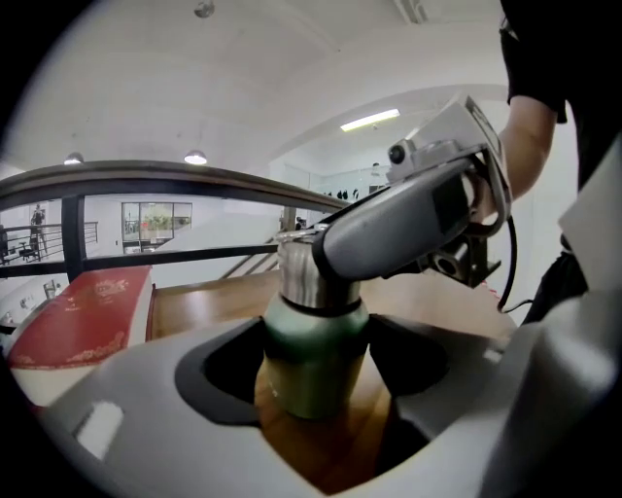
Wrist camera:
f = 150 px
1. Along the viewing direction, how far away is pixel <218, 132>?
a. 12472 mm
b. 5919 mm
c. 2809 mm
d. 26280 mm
c
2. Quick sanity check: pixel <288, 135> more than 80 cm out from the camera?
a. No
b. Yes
b
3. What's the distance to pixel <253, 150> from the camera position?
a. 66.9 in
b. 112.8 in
b
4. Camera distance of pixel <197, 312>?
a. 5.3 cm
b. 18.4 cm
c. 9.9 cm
b
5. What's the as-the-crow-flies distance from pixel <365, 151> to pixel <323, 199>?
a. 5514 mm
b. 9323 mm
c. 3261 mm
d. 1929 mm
c
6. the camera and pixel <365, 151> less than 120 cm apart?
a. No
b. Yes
a
